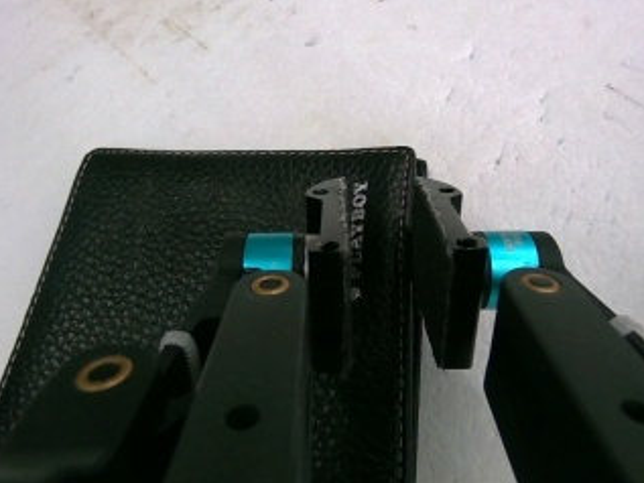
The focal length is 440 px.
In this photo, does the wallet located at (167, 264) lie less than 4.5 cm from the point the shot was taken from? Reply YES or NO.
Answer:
NO
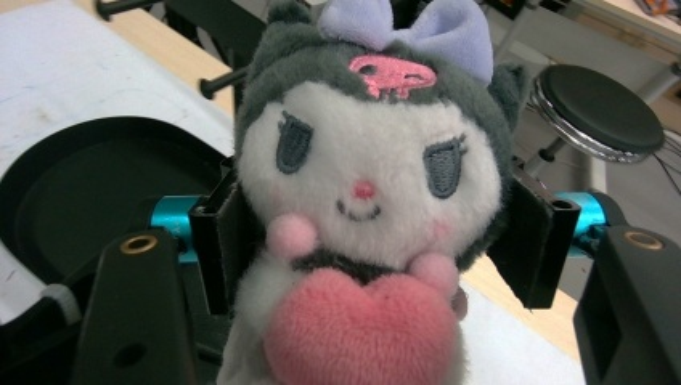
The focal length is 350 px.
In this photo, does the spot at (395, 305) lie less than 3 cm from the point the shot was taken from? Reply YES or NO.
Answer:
NO
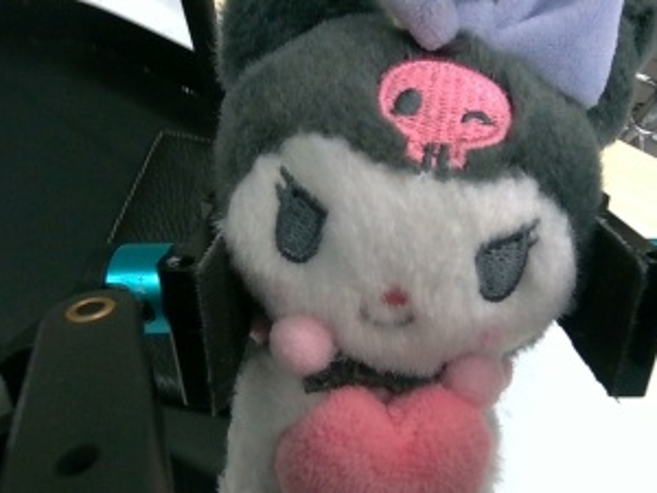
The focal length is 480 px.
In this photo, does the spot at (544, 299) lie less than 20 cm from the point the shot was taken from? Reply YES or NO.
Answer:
YES
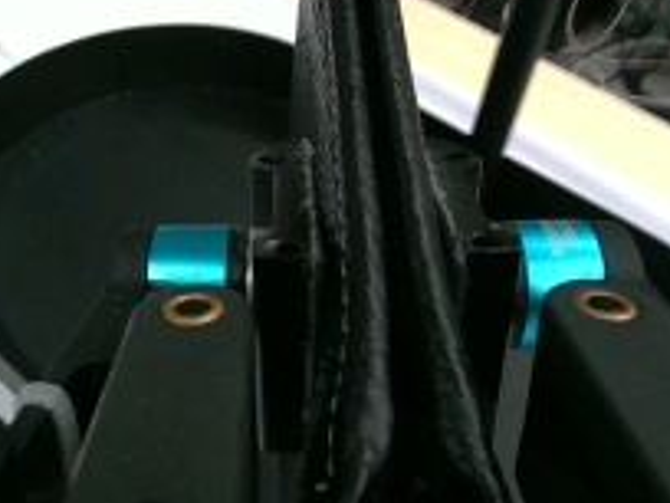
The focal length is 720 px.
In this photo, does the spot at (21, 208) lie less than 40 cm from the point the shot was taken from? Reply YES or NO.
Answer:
YES
